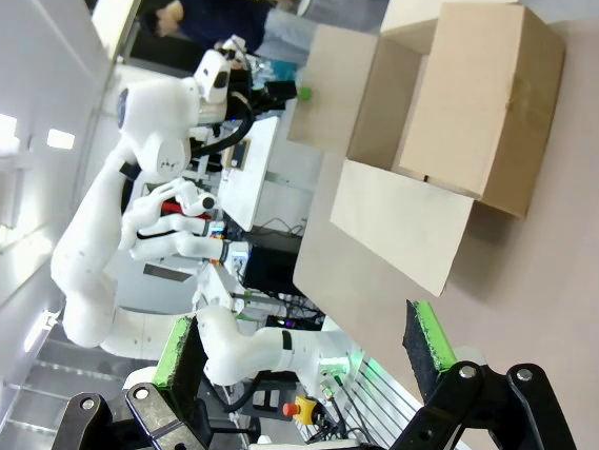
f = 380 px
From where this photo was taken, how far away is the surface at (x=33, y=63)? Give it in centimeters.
252.4 centimeters

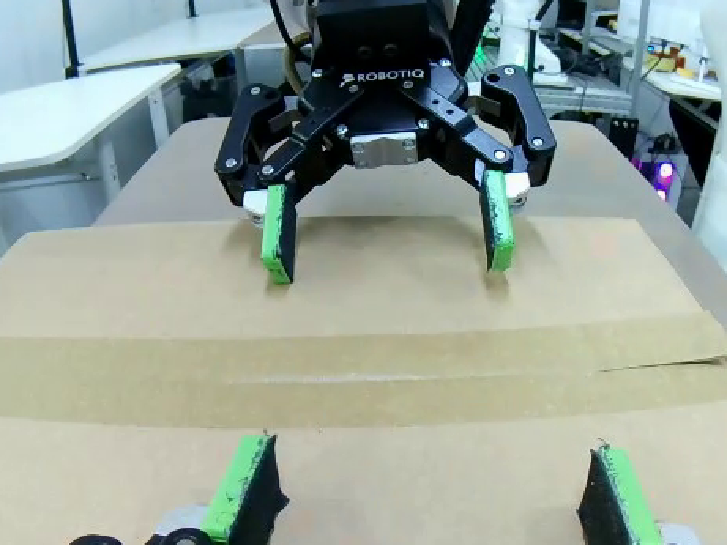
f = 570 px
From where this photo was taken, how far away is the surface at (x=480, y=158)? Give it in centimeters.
24.3 centimeters

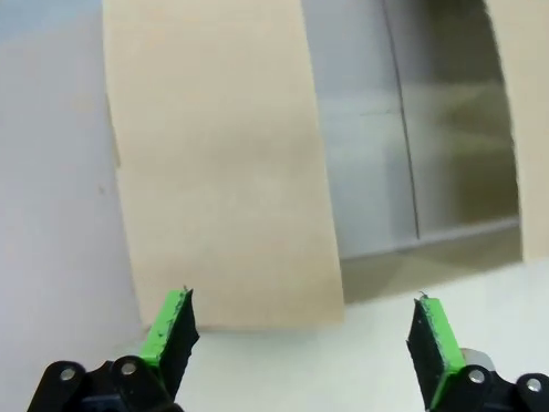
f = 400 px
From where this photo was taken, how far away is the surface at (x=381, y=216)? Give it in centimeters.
35.1 centimeters

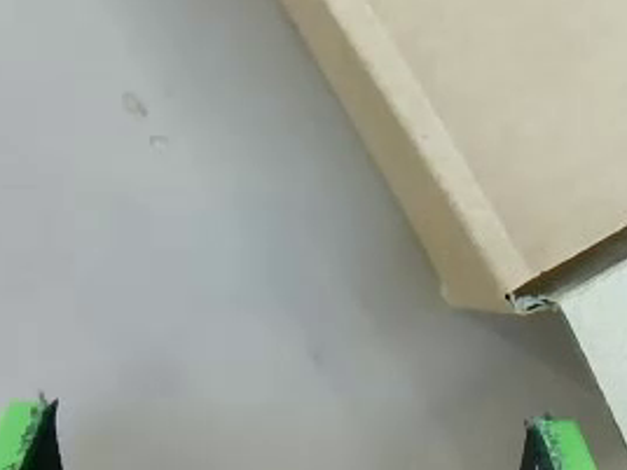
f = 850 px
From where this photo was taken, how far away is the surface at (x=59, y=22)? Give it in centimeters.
25.7 centimeters

